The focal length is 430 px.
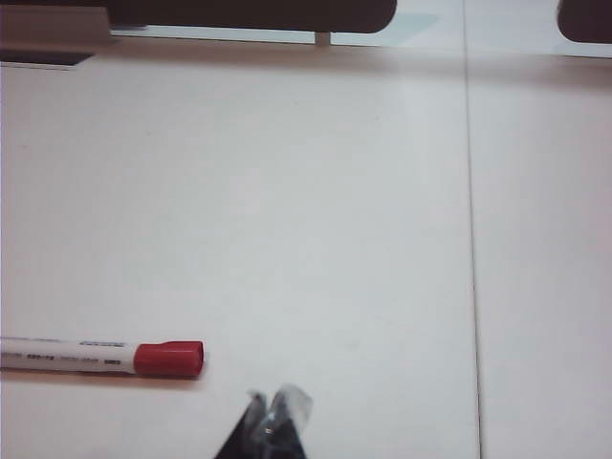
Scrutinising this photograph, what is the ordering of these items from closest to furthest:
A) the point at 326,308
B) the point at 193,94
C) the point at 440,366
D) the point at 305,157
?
the point at 440,366
the point at 326,308
the point at 305,157
the point at 193,94

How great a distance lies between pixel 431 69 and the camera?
55.5 centimetres

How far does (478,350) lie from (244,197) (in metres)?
0.205

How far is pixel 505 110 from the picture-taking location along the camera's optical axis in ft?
1.498

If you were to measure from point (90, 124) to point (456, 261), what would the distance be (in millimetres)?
393

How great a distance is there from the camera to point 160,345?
0.222 metres

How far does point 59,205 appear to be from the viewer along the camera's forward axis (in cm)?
34.7

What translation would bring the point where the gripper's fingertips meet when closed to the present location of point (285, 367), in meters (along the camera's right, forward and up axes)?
(-0.005, 0.132, -0.036)

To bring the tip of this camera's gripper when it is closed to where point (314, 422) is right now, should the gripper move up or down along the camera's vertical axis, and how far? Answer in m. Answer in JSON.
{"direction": "down", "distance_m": 0.054}

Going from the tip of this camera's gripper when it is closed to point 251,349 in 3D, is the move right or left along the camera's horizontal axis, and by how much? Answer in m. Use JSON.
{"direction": "left", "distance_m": 0.023}

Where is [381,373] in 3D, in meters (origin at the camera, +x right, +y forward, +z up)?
(0.036, 0.224, -0.075)

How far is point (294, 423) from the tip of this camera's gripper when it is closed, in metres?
0.121

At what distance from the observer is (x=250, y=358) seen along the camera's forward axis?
232 mm

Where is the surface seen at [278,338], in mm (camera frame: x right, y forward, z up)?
(-18, 242, -61)

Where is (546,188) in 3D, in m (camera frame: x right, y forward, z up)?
(0.186, 0.346, 0.031)

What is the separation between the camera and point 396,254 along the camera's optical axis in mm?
291

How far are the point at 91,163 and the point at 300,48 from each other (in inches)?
14.37

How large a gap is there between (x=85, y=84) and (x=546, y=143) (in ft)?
1.745

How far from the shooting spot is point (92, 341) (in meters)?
0.226

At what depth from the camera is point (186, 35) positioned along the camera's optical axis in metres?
0.703

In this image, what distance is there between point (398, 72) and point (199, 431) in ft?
1.586

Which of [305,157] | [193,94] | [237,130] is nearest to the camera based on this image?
[305,157]

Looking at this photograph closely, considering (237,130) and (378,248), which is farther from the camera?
(237,130)

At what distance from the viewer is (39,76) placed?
581mm

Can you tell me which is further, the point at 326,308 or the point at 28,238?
the point at 28,238

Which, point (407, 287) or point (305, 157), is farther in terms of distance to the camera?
point (305, 157)

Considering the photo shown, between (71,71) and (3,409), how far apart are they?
518 mm
